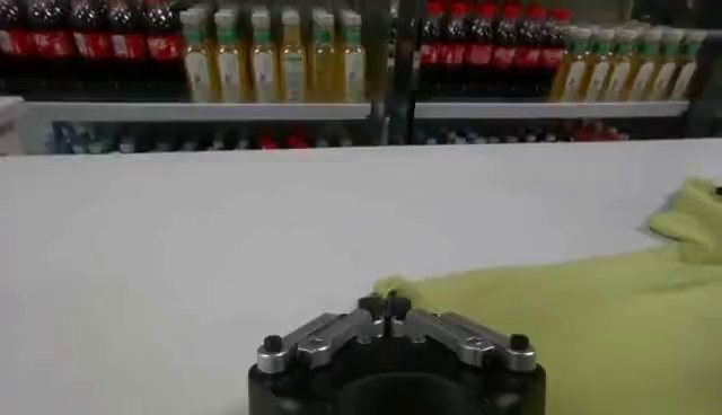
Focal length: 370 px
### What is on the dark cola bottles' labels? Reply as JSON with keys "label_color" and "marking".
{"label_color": "red", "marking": "white lettering"}

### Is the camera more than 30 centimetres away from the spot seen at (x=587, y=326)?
no

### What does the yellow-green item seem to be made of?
Soft fabric

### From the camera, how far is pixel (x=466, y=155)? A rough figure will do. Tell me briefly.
Looks like 46 centimetres.

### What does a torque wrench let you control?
How tightly a fastener is turned

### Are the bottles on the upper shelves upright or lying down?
Upright

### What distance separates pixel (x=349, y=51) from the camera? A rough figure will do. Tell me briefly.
90 centimetres, roughly.

